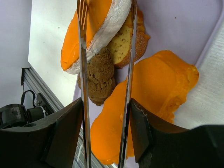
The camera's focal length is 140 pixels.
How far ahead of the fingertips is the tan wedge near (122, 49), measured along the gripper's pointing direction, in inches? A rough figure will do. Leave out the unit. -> 4
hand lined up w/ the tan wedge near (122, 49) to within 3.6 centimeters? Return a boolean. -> true
